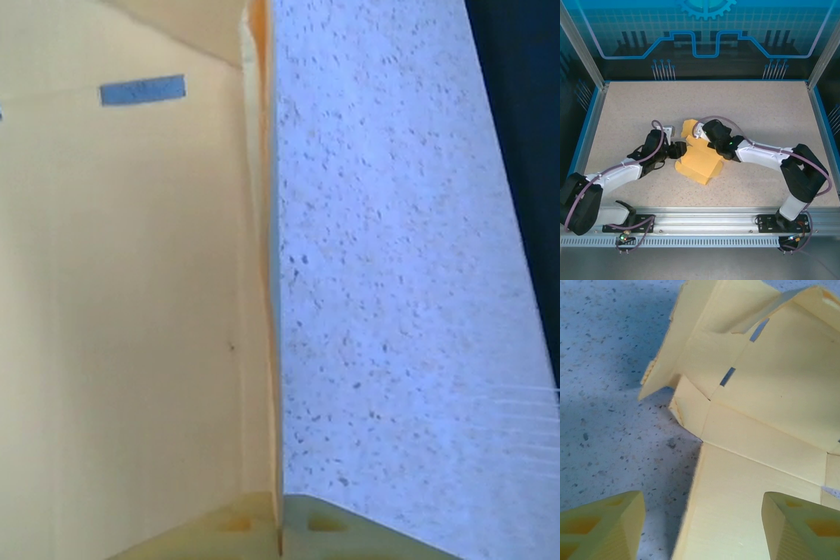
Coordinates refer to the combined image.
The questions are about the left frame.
Operator: From point 55,192, how far is the paper box at pixel 49,318? (in millimeters) No need to be exact. Just the number.
Robot: 39
Operator: Find the distance between the paper box at pixel 49,318 and the camera. (in millimeters) No need to be exact. Just the number.
Robot: 176
Operator: the depth at point 316,461? (in millimeters) No need to be exact. Just the number.
Robot: 261
Operator: farther from camera: point 55,192 or point 423,383?
Robot: point 423,383
Operator: Pick the nearer of point 98,116 and point 454,277.
Robot: point 98,116
Operator: how much further back is point 417,288 compared to point 315,348
(in millimeters) No need to be exact. Just the number.
Robot: 73
Operator: Distance of point 316,461 relative to point 454,277? (in millimeters) No need to be exact. Just the number.
Robot: 172
